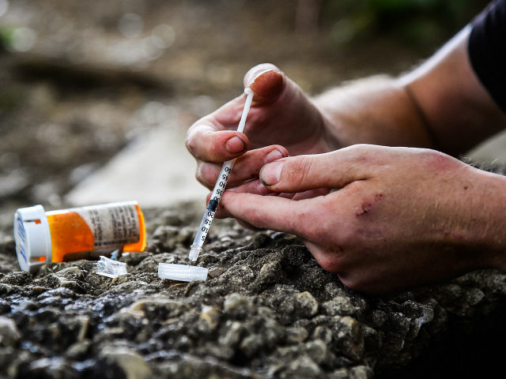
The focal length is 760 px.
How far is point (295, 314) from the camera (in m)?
0.43
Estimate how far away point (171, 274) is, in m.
0.46
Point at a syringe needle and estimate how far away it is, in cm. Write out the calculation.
Location: (217, 191)
Edge pixels: (191, 262), (251, 91)
Apparent size = √((251 − 191)² + (262 − 91)²) = 181 px
True size ≈ 11.8 cm
Depth = focal length × true size ÷ apparent size = 760 × 11.8 ÷ 181 = 49.5 cm
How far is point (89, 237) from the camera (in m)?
0.51
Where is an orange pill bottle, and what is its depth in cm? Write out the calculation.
Location: (76, 233)
Edge pixels: (16, 241), (144, 225)
Apparent size = √((144 − 16)² + (241 − 225)²) = 129 px
True size ≈ 8.7 cm
Depth = focal length × true size ÷ apparent size = 760 × 8.7 ÷ 129 = 51.3 cm
